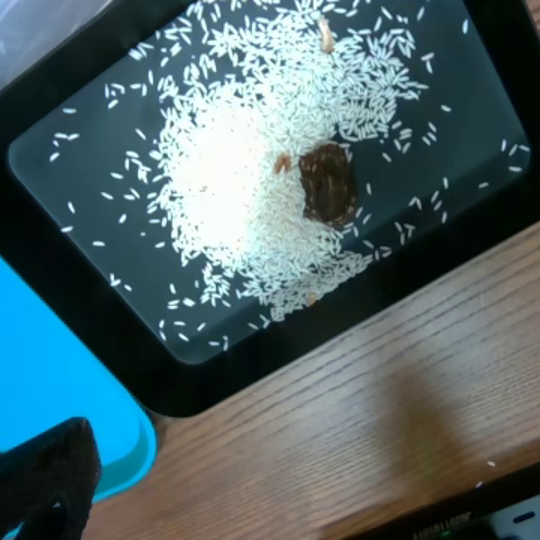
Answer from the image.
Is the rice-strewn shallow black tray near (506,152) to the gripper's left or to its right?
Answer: right
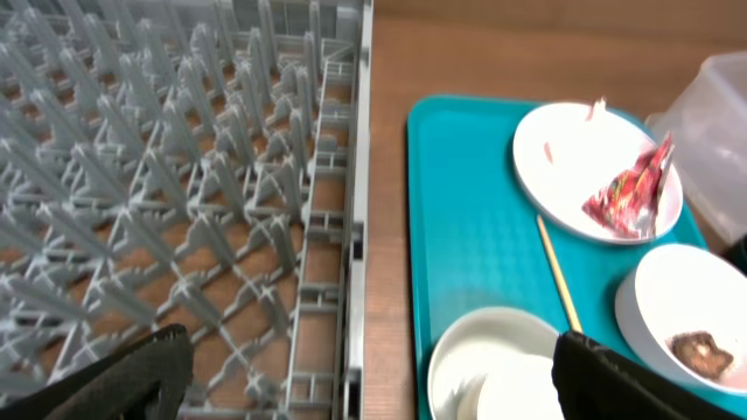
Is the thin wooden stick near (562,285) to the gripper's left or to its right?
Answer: right
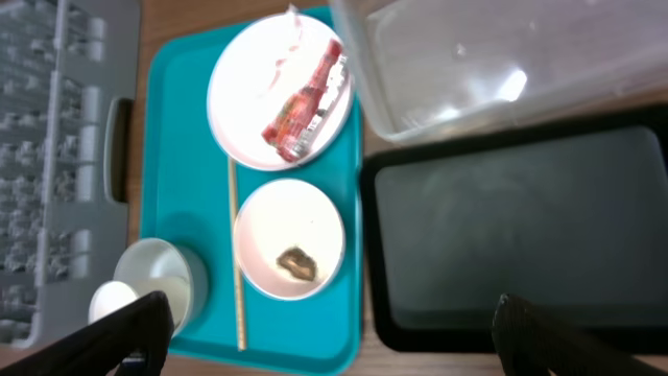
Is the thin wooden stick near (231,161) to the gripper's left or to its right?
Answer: left
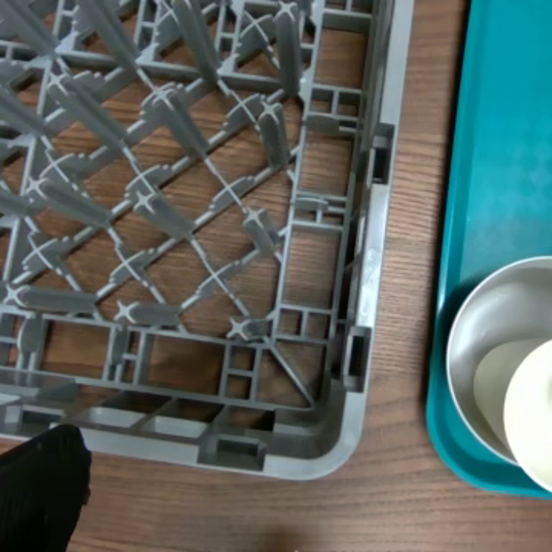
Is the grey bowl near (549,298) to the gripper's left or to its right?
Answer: right
